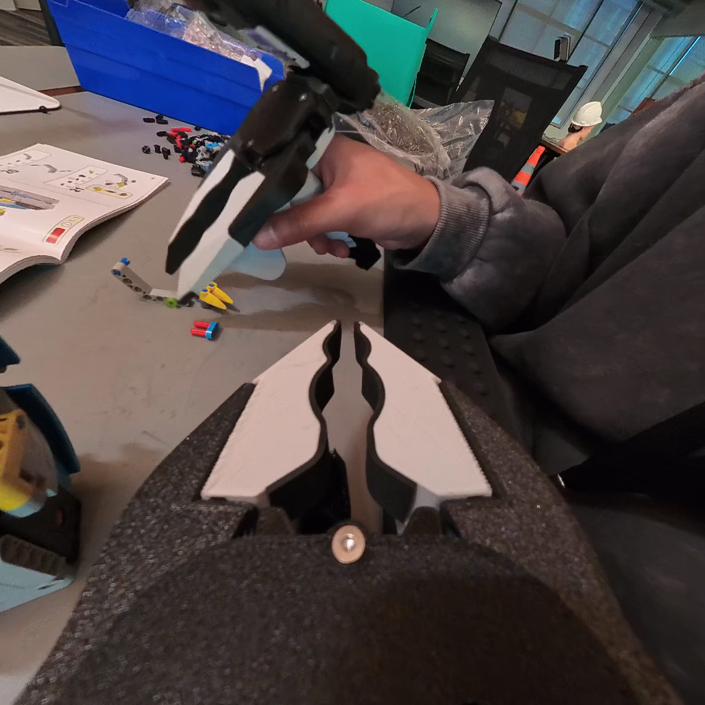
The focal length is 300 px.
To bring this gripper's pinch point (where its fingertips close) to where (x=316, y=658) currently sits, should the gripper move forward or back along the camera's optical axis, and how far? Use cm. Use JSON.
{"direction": "back", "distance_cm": 11.3}

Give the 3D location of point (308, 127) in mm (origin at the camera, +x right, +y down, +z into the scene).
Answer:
(-27, -136, 179)

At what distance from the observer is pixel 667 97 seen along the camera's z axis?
0.787 ft

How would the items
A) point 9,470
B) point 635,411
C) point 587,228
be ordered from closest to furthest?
point 9,470 → point 635,411 → point 587,228

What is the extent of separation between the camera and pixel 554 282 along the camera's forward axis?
10.68 inches

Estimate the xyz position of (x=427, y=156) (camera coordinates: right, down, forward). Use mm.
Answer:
(197, -511, 773)

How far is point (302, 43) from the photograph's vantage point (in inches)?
6.11

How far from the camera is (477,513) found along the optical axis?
6.0 centimetres

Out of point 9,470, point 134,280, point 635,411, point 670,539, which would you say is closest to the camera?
point 9,470

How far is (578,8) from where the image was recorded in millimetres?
4635

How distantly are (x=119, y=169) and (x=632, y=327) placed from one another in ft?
1.646

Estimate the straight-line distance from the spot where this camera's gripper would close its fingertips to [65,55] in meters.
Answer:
0.847

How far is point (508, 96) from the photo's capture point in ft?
3.820

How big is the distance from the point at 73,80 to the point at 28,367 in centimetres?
60.7

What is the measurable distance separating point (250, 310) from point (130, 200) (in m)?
0.187

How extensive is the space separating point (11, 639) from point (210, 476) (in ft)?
0.406

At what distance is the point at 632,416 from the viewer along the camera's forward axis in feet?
0.584

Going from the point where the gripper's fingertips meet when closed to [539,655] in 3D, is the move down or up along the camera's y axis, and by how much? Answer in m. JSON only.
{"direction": "down", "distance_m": 0.055}

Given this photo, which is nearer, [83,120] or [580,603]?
[580,603]

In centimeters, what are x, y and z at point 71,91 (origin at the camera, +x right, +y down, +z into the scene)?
(-42.6, -39.6, 44.9)

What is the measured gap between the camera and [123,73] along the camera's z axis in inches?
17.57

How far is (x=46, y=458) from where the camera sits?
3.84 inches

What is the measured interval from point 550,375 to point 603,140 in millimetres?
226

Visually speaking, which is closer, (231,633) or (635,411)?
(231,633)

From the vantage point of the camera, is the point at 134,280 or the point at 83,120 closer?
the point at 134,280

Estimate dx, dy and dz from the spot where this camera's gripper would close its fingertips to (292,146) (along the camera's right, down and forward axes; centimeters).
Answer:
(-3.4, -10.4, 1.7)

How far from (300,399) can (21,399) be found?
0.347 ft
